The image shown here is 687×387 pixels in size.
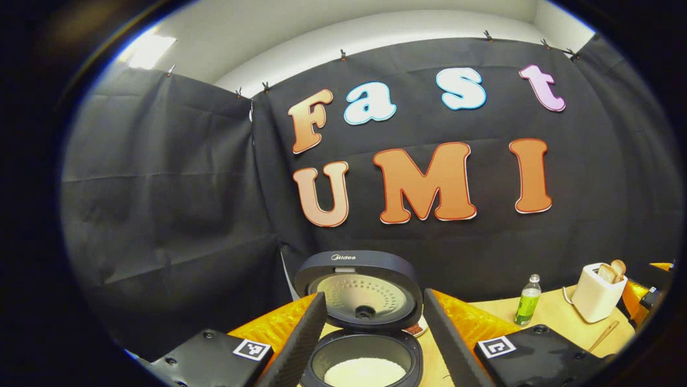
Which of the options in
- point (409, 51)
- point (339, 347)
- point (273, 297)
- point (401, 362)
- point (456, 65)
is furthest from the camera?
point (273, 297)

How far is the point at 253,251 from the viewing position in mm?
948

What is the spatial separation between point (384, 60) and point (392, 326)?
1.147 m

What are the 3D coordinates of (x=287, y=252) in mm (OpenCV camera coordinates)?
(-323, 367, 1108)

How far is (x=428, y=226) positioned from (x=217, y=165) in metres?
0.998

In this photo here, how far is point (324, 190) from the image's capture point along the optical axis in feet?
3.101

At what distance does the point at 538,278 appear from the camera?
1.063ft

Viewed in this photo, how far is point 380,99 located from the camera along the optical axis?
31.69 inches

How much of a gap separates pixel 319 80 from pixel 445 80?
64.8 cm

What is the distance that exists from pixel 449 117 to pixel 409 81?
0.273 metres

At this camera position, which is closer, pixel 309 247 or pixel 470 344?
pixel 470 344

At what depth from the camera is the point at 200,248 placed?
70.0 cm

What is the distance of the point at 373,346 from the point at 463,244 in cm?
49.8

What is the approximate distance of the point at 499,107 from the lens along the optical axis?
1.796ft

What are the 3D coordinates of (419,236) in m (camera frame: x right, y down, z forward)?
(0.277, 0.180, 0.711)

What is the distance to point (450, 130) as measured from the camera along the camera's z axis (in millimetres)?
646

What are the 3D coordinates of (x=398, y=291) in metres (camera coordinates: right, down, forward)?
(0.089, 0.190, 0.309)

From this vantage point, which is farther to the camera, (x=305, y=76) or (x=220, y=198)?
(x=305, y=76)

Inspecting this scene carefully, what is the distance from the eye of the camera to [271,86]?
114.3 centimetres

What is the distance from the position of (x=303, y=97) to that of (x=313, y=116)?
0.174m

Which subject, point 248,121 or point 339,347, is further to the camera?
point 248,121

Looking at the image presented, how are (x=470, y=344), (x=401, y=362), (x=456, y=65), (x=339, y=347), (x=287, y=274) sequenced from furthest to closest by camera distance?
(x=287, y=274)
(x=456, y=65)
(x=339, y=347)
(x=401, y=362)
(x=470, y=344)

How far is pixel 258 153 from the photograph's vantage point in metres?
1.134
